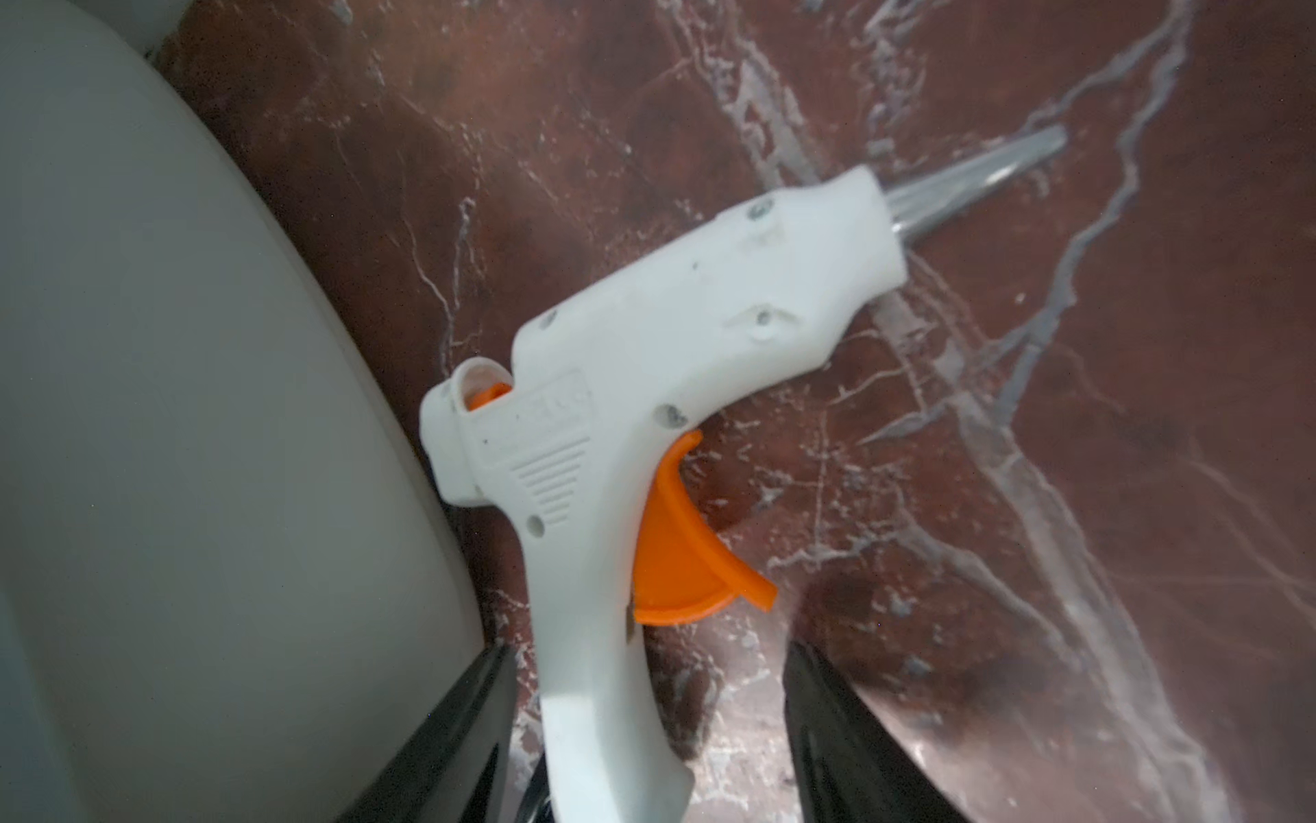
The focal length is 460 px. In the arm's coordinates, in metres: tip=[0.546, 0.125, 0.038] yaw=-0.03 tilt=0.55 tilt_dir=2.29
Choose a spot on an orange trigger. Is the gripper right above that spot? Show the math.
Orange trigger: at (691, 575)
Going straight down, the gripper lands at: (656, 658)
Gap right in the picture: about 0.007 m
Gap up in the picture: about 0.019 m
Picture right, in the arm's axes = (cos(yaw), sin(yaw)) = (cos(-0.03), sin(-0.03)) = (1.000, -0.030)
Picture up, in the arm's axes = (-sin(yaw), cos(yaw)) = (0.030, 1.000)
Move = gap right * picture right + gap up * picture up = 0.007 * (1.000, -0.030) + 0.019 * (0.030, 1.000) = (0.008, 0.019) m
New position = tip + move = (0.546, 0.125) + (0.008, 0.019) = (0.554, 0.144) m
Distance to move = sqrt(0.008^2 + 0.019^2) = 0.021 m
Lined up (within 0.02 m)? 0.021 >= 0.02, so no
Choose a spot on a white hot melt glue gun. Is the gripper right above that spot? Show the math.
White hot melt glue gun: at (550, 438)
Going straight down, the gripper lands at: (656, 658)
Gap right in the picture: about -0.018 m
Gap up in the picture: about 0.044 m
Picture right, in the arm's axes = (cos(yaw), sin(yaw)) = (cos(-0.03), sin(-0.03)) = (1.000, -0.030)
Picture up, in the arm's axes = (-sin(yaw), cos(yaw)) = (0.030, 1.000)
Move = gap right * picture right + gap up * picture up = -0.018 * (1.000, -0.030) + 0.044 * (0.030, 1.000) = (-0.017, 0.045) m
New position = tip + move = (0.546, 0.125) + (-0.017, 0.045) = (0.529, 0.170) m
Distance to move = sqrt((-0.017)^2 + 0.045^2) = 0.048 m
Lined up (within 0.02 m)? 0.048 >= 0.02, so no
